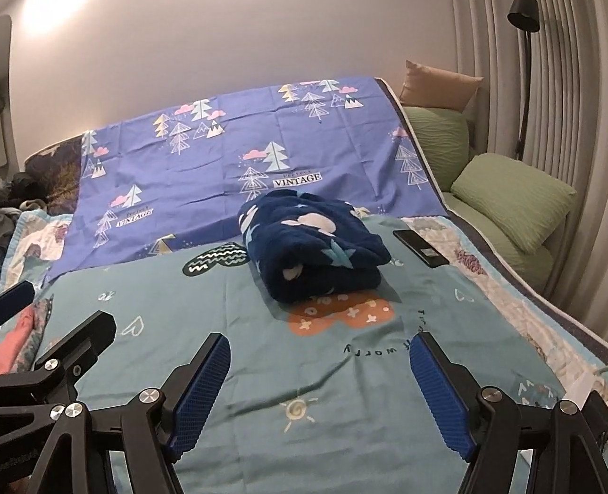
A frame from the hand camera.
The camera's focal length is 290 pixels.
<question>Depth estimate for the spot at pixel (396, 73), please. Tell me briefly.</question>
<answer>Depth: 1276 mm.</answer>
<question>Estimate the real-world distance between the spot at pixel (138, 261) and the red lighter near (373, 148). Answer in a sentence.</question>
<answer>This image doesn't seem to have a red lighter in it.</answer>
